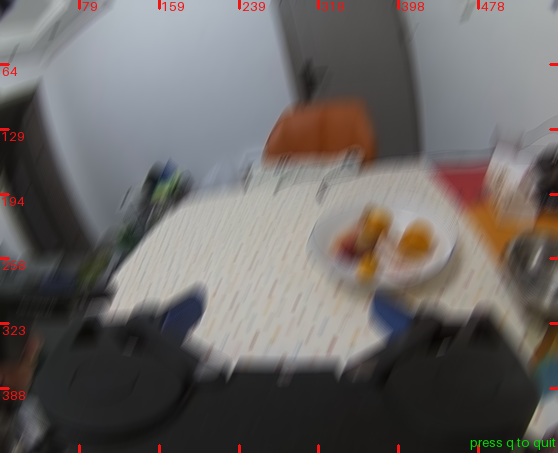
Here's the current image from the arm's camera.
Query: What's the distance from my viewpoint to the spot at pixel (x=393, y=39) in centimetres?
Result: 131.8
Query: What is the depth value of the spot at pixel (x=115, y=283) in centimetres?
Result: 43.6
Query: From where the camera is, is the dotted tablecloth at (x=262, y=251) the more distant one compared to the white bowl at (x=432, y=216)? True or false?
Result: True
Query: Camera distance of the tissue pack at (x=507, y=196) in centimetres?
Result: 32.0
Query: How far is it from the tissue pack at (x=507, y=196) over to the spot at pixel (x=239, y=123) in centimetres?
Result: 177.8
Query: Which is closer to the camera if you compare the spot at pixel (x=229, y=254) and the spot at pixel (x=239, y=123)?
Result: spot at pixel (x=229, y=254)
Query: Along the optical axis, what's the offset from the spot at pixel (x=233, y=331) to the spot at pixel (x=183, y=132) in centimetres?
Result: 153.3
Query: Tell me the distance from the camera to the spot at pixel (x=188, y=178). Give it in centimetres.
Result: 203.5
